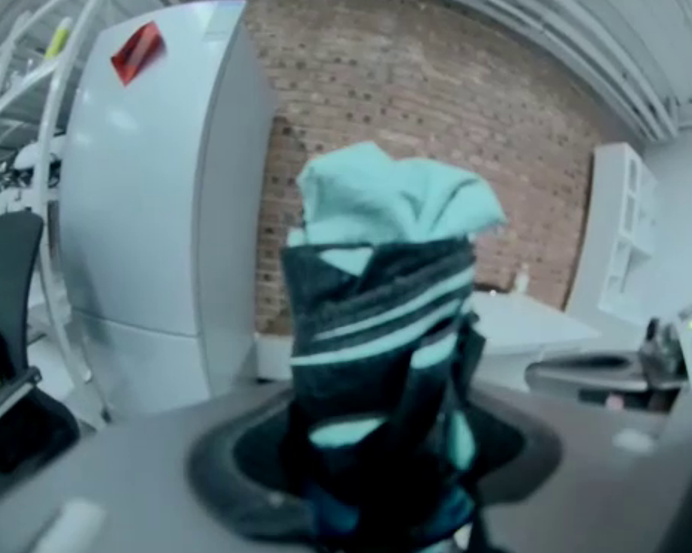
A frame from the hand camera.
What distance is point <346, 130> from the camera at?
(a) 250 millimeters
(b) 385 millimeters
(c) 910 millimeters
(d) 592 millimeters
c

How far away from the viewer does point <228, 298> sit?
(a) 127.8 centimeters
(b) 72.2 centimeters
b

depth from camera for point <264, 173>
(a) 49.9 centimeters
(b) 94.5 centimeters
b

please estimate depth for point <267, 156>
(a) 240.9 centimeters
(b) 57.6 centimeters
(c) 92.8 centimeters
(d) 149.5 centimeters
c

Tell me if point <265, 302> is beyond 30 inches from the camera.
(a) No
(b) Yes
b

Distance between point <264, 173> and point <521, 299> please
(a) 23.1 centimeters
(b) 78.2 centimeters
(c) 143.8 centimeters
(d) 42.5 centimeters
c

